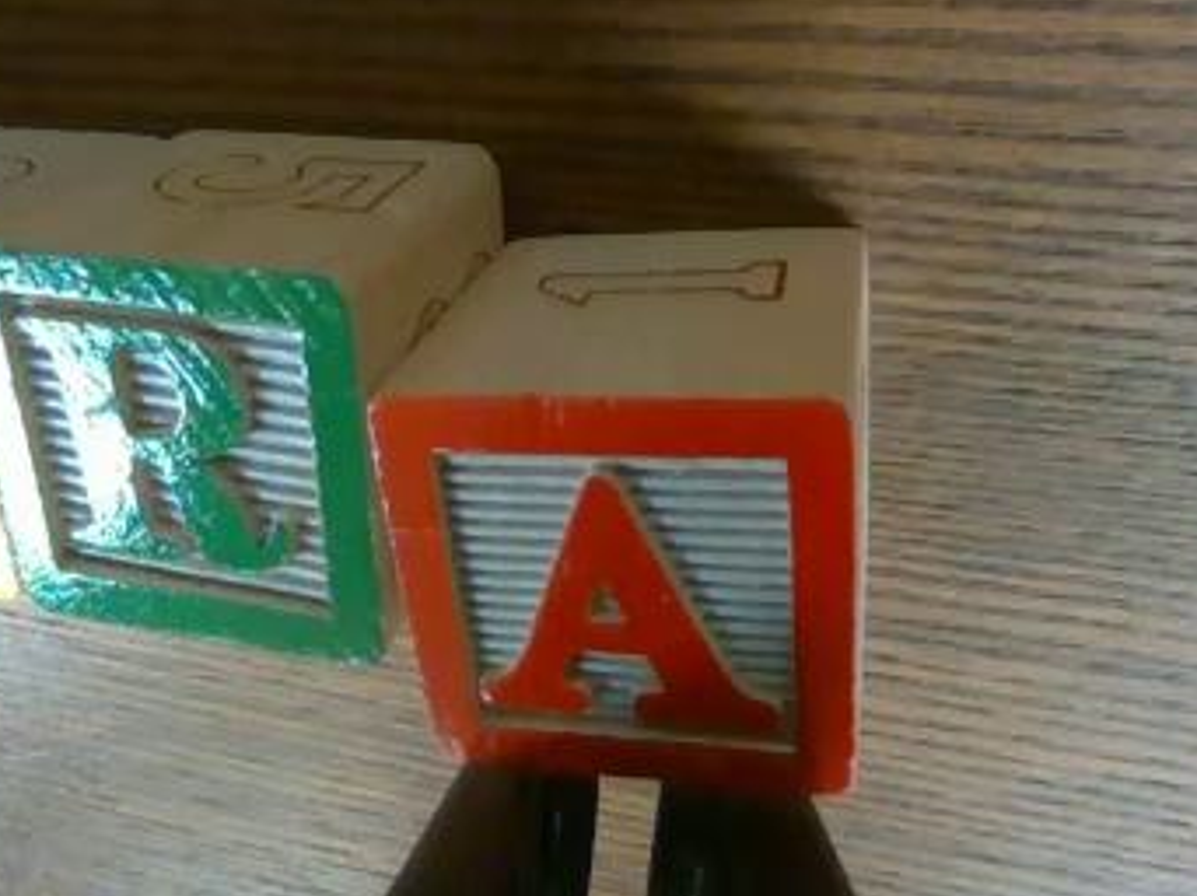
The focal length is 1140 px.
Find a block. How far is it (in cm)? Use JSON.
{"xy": [621, 411], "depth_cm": 6.7}
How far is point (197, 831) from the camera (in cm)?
14.5
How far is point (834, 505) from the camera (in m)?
0.067
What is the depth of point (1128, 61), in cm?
8.0
